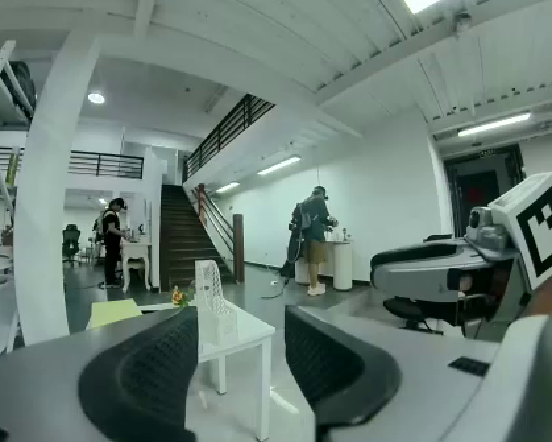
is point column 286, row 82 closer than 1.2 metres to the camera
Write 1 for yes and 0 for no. 0
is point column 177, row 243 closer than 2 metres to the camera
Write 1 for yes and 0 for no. 0
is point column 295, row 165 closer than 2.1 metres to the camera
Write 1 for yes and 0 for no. 0
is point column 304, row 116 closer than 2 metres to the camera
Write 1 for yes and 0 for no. 0
